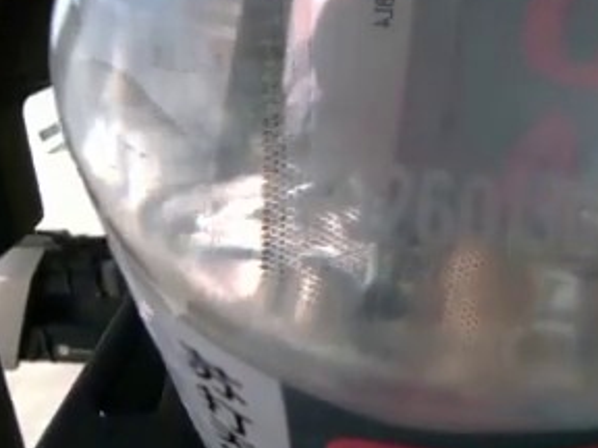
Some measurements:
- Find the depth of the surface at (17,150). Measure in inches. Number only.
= 9.7
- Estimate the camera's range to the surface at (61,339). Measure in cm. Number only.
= 71.8
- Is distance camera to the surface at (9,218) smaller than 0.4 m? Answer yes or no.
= yes
